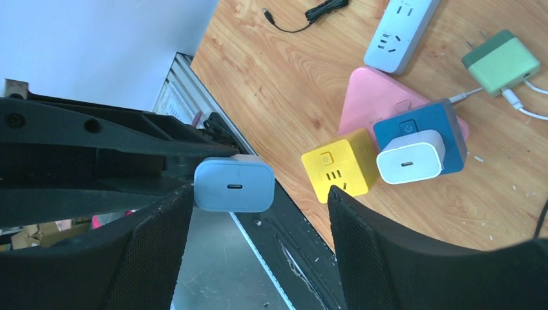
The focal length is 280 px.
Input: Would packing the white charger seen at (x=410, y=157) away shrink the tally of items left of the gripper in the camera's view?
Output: No
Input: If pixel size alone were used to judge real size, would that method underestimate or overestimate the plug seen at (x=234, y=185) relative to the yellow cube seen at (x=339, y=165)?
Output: Overestimate
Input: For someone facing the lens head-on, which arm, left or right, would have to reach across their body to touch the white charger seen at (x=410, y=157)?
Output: Right
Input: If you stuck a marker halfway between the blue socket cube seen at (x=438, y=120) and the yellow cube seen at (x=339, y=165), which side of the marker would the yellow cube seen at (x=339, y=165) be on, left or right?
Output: Left
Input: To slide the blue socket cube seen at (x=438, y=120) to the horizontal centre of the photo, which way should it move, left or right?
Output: Left
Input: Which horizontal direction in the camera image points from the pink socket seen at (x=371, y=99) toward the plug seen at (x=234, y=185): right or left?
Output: Left
